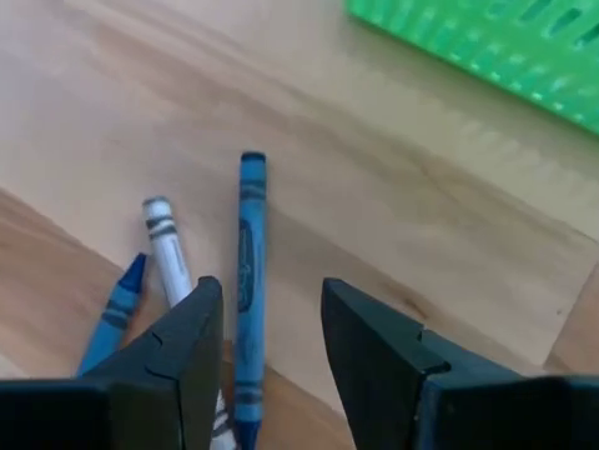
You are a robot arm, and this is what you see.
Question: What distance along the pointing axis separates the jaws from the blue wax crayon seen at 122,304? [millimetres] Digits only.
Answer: 15

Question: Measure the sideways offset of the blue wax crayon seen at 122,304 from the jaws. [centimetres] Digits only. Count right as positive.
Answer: -4.8

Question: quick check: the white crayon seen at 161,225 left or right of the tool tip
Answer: left

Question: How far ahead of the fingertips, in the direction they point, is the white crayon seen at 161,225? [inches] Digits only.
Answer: 0.9

